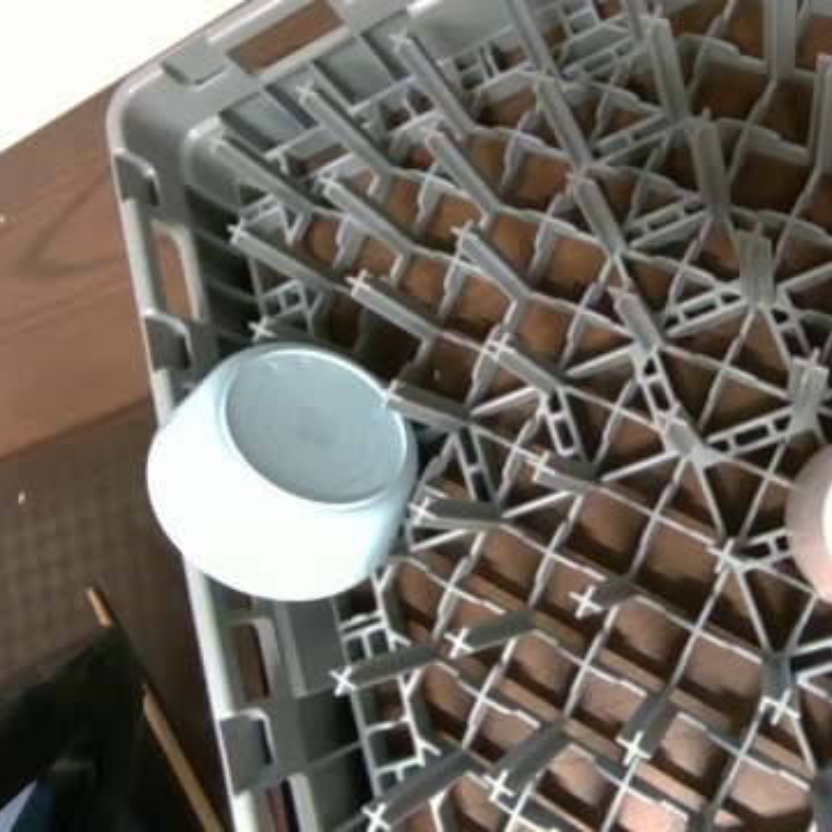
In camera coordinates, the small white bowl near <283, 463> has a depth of 30cm.
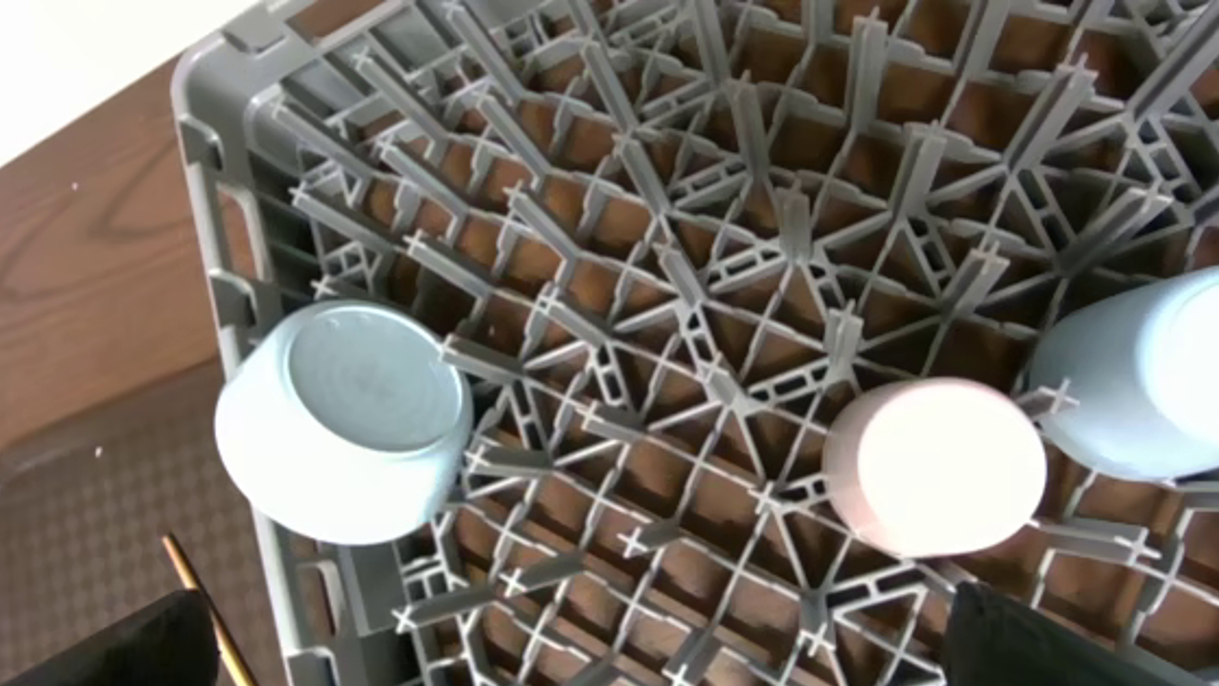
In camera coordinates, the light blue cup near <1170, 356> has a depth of 22cm.
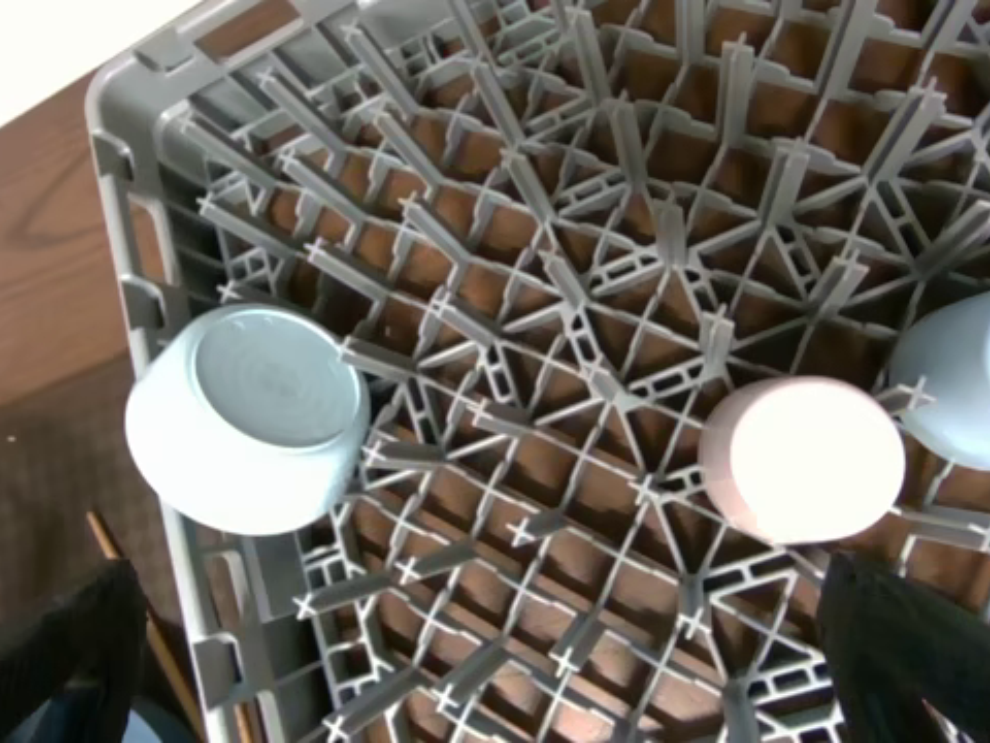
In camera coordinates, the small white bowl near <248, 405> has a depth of 30cm.
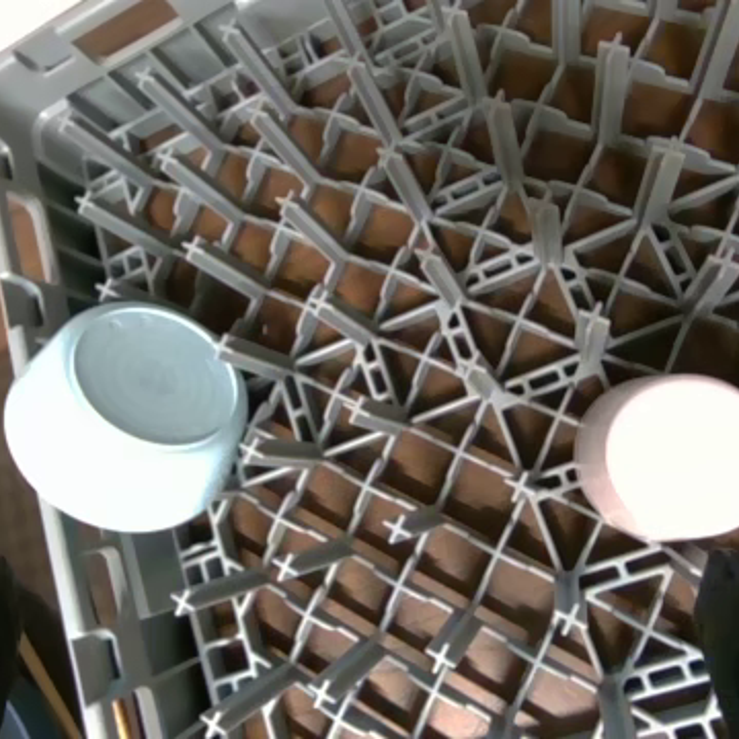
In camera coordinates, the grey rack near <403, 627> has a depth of 36cm.
